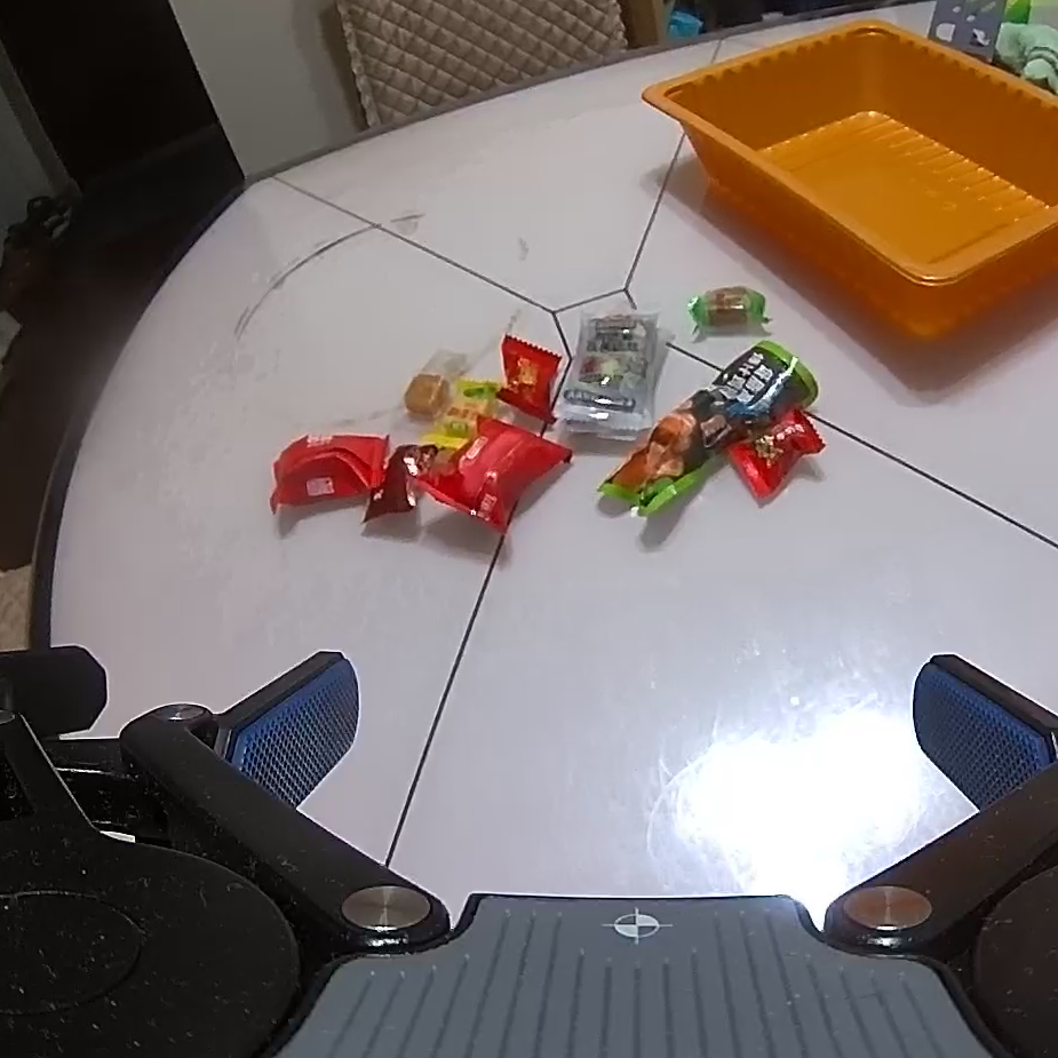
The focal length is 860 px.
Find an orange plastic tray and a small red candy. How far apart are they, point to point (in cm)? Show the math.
Orange plastic tray: pixel (920, 173), depth ≈ 54.1 cm
Small red candy: pixel (766, 456), depth ≈ 38.6 cm
Difference in the image plane ≈ 23.6 cm
Depth difference = 54.1 - 38.6 = 15.5 cm
Total distance = √(difference in the image plane² + depth difference²) = √(23.6² + 15.5²) = 28.2 cm
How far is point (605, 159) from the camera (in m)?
0.611
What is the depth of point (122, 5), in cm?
224.6
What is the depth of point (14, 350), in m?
2.022
